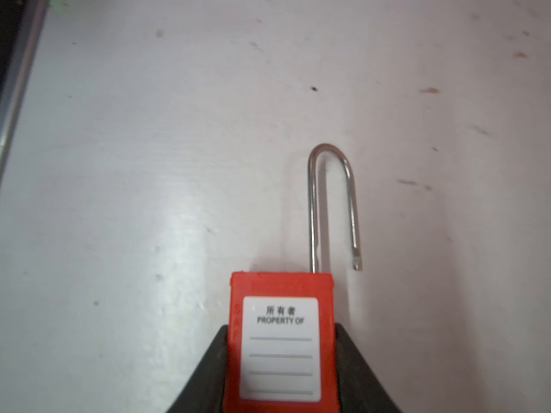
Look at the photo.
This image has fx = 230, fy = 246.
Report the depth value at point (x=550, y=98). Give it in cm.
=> About 13.2 cm.
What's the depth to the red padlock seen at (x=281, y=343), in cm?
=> About 8.0 cm.
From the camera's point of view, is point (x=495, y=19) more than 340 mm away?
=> No.
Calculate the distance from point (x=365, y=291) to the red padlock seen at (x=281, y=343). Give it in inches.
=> About 2.0 in.
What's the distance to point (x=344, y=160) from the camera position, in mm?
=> About 124 mm.
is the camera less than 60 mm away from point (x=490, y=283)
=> No.
